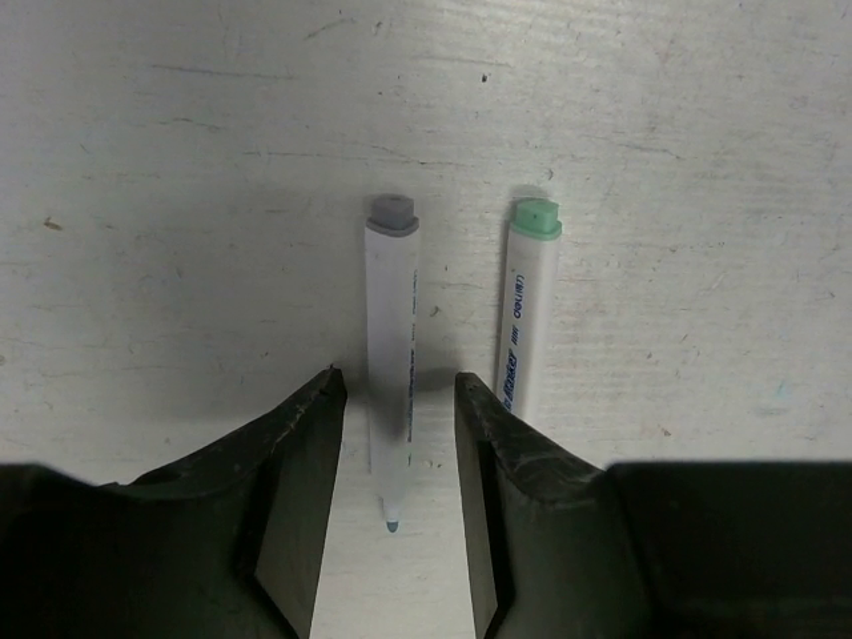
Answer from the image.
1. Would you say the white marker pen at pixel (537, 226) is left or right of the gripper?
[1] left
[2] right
[2] right
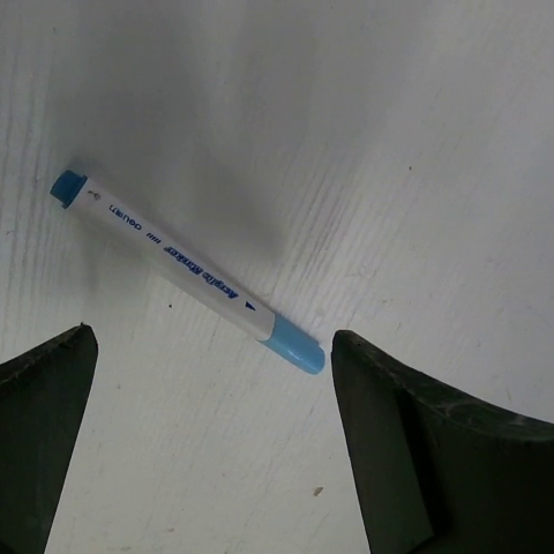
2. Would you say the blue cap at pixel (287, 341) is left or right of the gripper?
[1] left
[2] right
[2] right
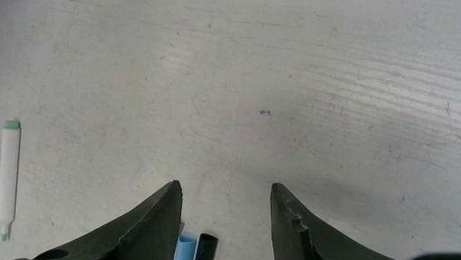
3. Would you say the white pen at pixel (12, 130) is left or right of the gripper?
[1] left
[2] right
[1] left
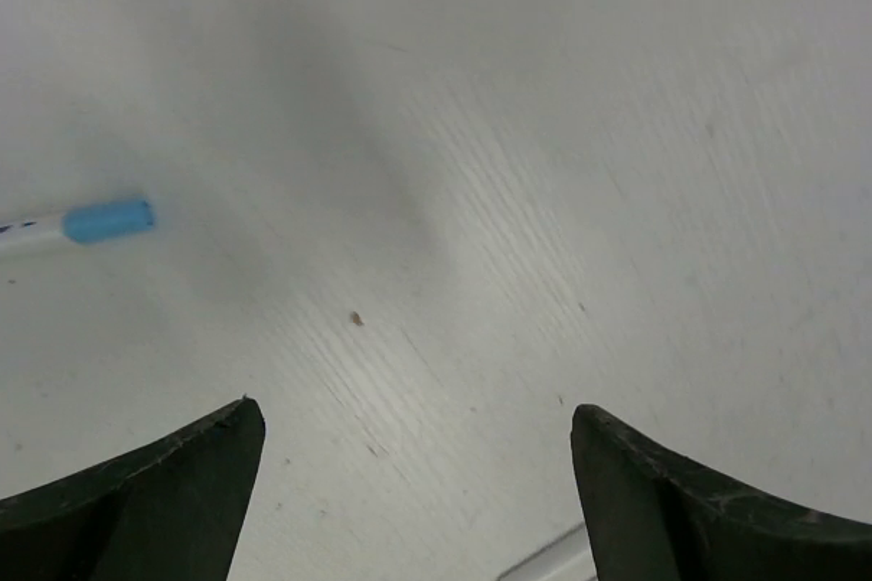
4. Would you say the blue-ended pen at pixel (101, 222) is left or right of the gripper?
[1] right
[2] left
[2] left
